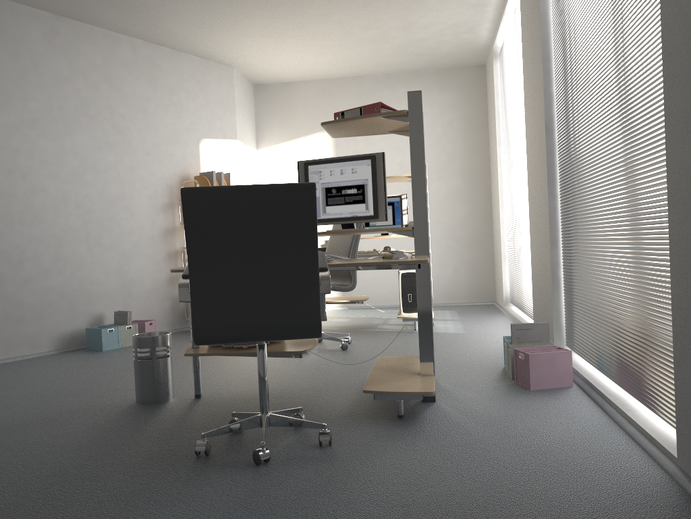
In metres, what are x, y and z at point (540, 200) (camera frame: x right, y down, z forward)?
(1.37, -0.42, 4.22)

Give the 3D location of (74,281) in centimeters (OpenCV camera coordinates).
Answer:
(-244, 20, 540)

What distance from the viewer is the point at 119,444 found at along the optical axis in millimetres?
2587

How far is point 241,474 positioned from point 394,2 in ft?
15.0

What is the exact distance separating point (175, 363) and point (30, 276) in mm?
1648

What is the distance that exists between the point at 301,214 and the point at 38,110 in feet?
13.2

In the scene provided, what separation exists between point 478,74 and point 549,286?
4264mm

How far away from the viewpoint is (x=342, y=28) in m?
5.99

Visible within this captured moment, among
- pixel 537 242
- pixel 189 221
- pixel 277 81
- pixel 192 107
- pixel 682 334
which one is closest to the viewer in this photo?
pixel 682 334

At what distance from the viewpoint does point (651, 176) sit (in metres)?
2.28

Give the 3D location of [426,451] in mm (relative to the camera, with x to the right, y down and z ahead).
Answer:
(312, 740, 2316)

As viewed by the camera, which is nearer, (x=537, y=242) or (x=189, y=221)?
(x=189, y=221)

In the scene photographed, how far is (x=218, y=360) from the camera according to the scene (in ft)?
14.7

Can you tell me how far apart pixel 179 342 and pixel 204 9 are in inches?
119

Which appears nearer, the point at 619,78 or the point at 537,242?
the point at 619,78

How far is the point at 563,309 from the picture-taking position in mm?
3944

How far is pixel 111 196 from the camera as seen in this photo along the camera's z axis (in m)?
5.73

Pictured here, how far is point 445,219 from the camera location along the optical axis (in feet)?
24.9

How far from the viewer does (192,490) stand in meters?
2.04

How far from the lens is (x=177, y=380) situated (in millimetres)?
3859

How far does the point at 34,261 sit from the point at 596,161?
4.47 m

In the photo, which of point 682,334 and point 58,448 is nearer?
point 682,334

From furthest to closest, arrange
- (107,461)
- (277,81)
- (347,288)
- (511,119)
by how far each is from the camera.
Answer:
(277,81) → (511,119) → (347,288) → (107,461)
